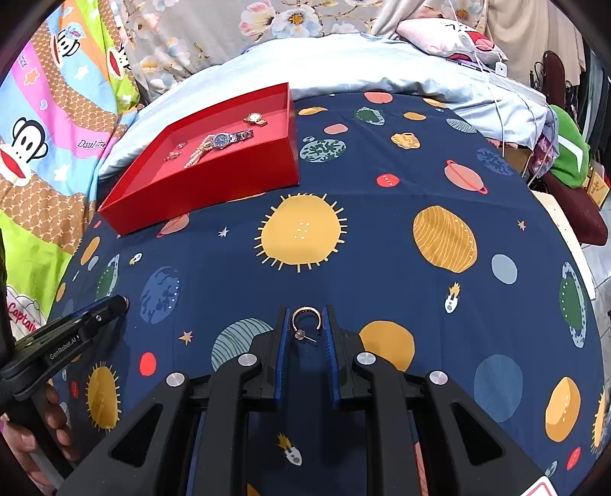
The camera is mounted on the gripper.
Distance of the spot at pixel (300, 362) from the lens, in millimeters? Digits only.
124

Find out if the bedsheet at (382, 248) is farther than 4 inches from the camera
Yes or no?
yes

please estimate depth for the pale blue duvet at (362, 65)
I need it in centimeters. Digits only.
39.6

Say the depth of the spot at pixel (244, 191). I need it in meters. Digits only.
0.207

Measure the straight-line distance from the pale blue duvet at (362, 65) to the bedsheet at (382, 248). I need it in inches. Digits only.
19.7

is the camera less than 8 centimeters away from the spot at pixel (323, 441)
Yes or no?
no

